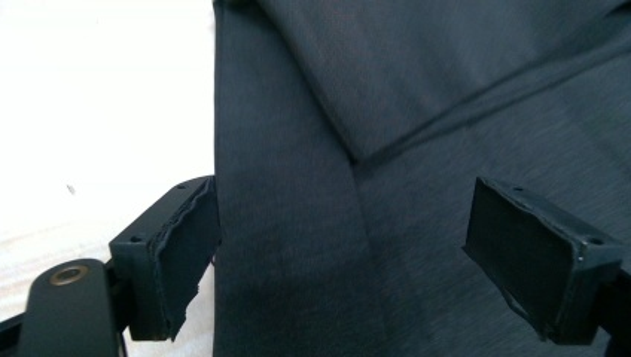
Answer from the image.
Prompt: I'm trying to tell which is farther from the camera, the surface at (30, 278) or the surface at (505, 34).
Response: the surface at (505, 34)

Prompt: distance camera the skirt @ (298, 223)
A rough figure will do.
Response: The skirt @ (298, 223) sits about 14 cm away.

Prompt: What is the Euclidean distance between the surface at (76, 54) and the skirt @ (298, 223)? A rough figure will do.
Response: Somewhere around 14 cm.

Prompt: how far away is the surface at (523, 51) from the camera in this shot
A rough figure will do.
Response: Approximately 17 cm.

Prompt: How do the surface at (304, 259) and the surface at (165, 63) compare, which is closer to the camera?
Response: The closer one is the surface at (304, 259).

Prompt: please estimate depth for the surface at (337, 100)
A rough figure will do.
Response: Depth: 15 cm.

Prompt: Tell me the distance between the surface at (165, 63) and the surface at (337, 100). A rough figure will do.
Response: I get 9 cm.

